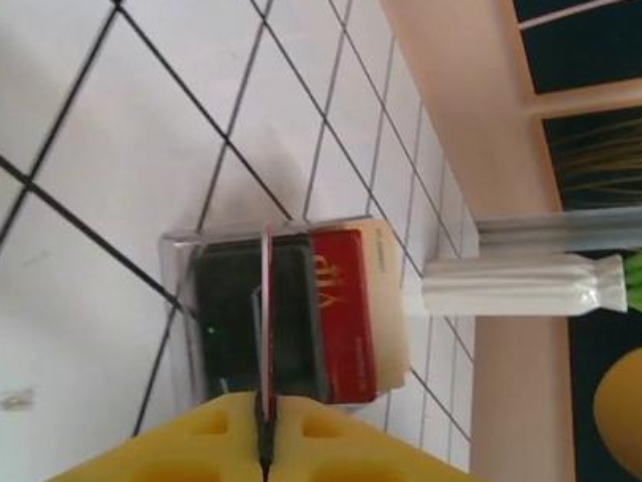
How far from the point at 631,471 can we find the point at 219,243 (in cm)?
67.4

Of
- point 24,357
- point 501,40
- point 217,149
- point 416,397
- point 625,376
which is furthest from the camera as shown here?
point 625,376

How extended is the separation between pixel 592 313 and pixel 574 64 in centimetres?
35.3

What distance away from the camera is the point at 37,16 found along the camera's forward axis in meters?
0.229

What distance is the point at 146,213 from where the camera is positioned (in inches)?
11.13

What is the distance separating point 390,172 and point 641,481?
1.571 ft

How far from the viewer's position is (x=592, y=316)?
34.76 inches

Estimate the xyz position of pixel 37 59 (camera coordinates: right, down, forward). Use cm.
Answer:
(-11.0, -7.0, 22.8)

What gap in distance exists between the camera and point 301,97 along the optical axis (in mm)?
438

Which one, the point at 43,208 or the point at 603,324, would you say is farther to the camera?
the point at 603,324

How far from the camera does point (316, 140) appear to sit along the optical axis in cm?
45.6

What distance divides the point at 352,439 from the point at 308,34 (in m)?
0.415

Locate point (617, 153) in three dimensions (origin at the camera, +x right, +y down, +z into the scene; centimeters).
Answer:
(36.8, -11.1, 81.4)

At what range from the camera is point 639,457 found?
30.74 inches

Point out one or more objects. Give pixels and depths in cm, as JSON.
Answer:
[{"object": "red plastic card", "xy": [347, 314], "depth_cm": 32.9}]

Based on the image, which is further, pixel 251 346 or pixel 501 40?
pixel 501 40

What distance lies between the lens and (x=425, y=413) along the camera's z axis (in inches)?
25.58

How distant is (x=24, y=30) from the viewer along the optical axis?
0.733 ft
